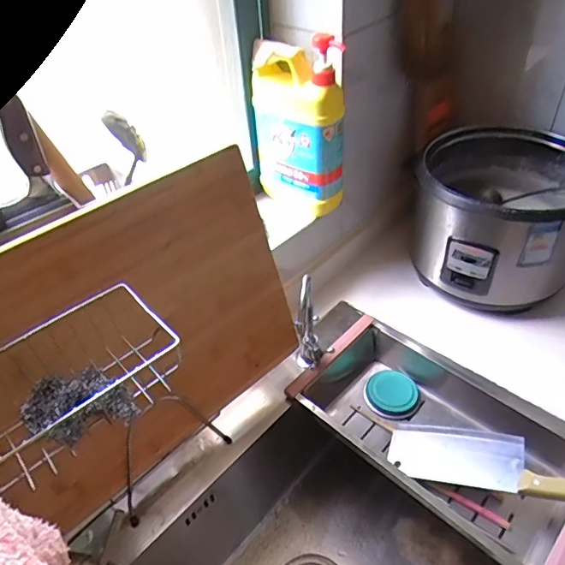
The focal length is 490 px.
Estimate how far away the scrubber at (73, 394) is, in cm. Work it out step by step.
Opposite edges: (25, 427), (127, 386)
True size: about 9.4 cm
Size in the image = sqrt((127 - 25)^2 + (427 - 386)^2) = 110 px
Depth = focal length * true size / size in the image = 490 * 9.4 / 110 = 41.9 cm
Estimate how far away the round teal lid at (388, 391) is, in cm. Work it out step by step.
Opposite edges: (363, 393), (420, 393)
True size: about 8.8 cm
Size in the image = 420 - 363 = 57 px
Depth = focal length * true size / size in the image = 490 * 8.8 / 57 = 75.6 cm
